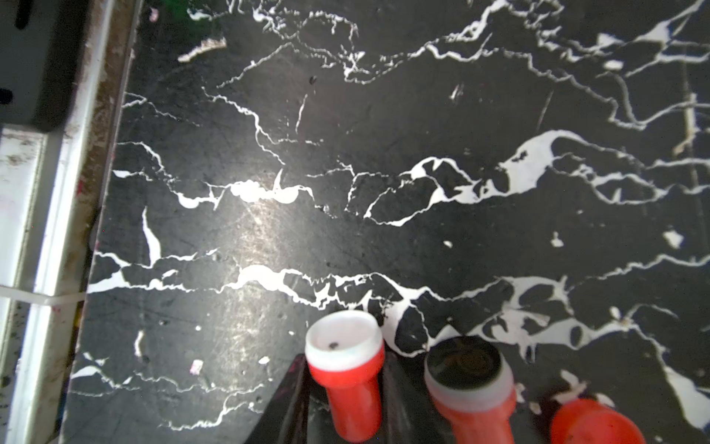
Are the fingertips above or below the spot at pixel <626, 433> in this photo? above
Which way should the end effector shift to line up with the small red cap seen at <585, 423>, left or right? right
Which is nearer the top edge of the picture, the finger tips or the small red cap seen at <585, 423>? the finger tips
